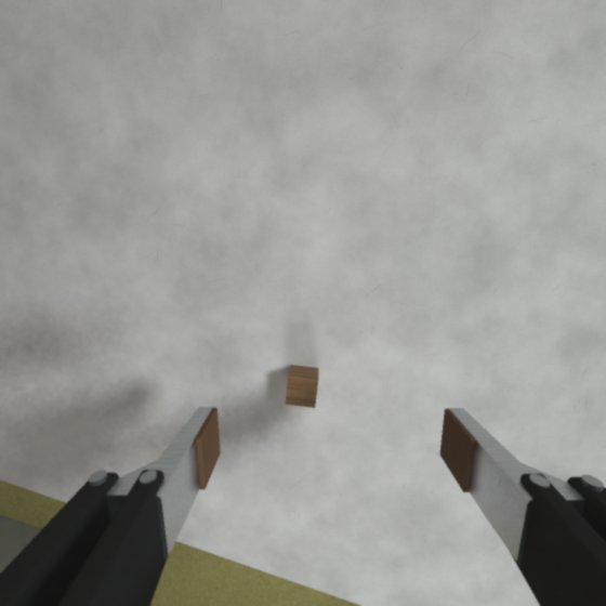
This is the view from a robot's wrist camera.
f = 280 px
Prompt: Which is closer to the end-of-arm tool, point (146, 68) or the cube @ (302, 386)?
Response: the cube @ (302, 386)

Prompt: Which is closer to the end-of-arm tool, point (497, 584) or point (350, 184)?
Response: point (350, 184)

